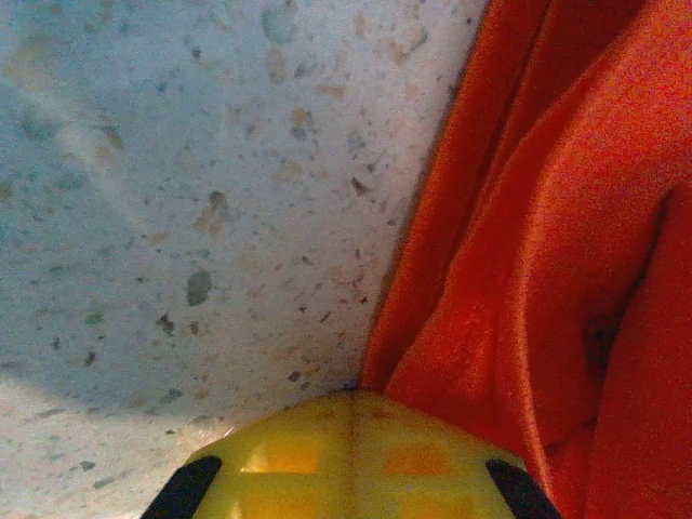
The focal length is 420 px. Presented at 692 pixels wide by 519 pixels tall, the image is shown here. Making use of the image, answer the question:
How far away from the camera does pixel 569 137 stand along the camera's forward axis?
2.81 inches

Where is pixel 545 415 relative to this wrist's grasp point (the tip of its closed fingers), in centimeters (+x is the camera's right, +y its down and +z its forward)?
(5.2, 0.7, 1.8)

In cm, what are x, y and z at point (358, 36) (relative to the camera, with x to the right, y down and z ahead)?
(0.1, -2.6, 4.9)

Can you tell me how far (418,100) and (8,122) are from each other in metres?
0.047

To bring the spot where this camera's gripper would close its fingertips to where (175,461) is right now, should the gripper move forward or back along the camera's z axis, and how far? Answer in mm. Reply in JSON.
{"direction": "back", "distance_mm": 21}

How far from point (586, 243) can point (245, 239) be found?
72 mm

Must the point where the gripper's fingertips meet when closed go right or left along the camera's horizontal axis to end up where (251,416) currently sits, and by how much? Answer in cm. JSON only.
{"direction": "left", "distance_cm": 1.9}

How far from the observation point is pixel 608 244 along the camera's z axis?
91 mm

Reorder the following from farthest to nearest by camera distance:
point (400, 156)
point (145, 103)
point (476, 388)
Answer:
point (476, 388), point (400, 156), point (145, 103)

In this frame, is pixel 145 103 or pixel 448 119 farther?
pixel 448 119

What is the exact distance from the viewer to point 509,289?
0.273 ft

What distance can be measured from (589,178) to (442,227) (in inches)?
1.24

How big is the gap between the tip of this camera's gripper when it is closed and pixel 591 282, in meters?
0.062

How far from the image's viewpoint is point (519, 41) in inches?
2.42

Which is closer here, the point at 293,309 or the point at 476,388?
the point at 293,309

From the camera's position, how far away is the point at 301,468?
64mm

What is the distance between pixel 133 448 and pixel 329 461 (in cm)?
3.1

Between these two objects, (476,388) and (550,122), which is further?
(476,388)

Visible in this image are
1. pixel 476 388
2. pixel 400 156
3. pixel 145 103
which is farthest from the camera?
pixel 476 388

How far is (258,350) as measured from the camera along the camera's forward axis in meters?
0.069

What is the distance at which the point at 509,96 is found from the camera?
66 mm

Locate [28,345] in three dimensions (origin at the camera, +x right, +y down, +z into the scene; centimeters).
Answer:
(-3.7, 1.0, 4.8)

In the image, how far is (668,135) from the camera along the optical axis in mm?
81

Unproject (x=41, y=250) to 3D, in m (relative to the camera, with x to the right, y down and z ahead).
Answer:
(-0.032, -0.001, 0.043)

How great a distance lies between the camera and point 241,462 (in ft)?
0.204

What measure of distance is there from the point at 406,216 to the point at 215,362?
0.038 metres

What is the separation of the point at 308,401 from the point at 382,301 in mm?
25
